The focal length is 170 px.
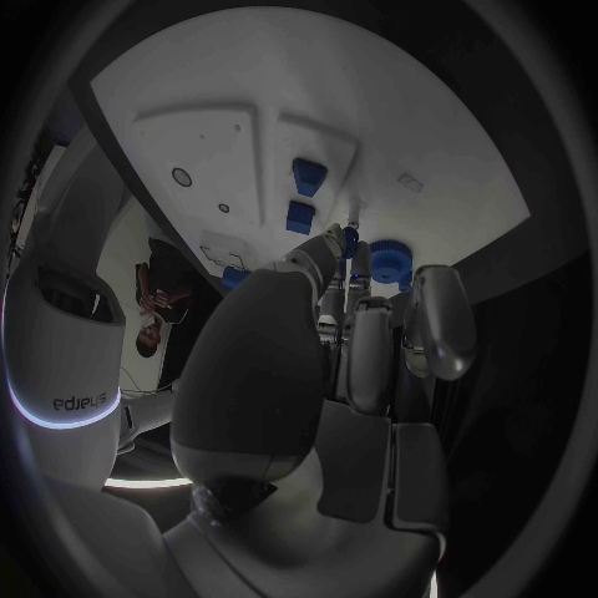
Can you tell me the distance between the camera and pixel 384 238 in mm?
158

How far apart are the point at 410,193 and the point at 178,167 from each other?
0.199 m

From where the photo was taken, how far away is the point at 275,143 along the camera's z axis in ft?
0.303

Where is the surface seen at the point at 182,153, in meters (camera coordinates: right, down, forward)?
(-0.099, -0.098, 0.100)

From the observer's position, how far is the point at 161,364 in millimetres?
1199

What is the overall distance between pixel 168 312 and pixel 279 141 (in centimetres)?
160.2

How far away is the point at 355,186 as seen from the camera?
0.384ft

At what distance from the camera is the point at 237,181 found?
12.4 cm

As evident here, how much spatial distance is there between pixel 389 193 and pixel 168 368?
6.052 ft

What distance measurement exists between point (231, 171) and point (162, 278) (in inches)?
56.72

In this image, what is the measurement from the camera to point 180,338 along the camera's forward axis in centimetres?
133.7

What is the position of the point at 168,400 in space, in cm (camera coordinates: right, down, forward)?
(-44.1, 26.8, 42.2)

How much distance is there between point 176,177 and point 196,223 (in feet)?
0.292

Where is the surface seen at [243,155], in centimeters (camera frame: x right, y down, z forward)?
(-4.2, -8.5, 10.2)

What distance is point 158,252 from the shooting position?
98.8 cm

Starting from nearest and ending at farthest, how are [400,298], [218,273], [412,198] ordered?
[412,198]
[400,298]
[218,273]

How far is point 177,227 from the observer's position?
22.1 cm

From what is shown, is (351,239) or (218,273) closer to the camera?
(351,239)

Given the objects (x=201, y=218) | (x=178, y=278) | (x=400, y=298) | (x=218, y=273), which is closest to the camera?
(x=201, y=218)

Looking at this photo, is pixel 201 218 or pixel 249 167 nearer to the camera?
pixel 249 167

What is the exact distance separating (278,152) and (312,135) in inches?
1.03

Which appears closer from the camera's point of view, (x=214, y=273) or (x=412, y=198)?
(x=412, y=198)

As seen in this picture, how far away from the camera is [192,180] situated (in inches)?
4.93
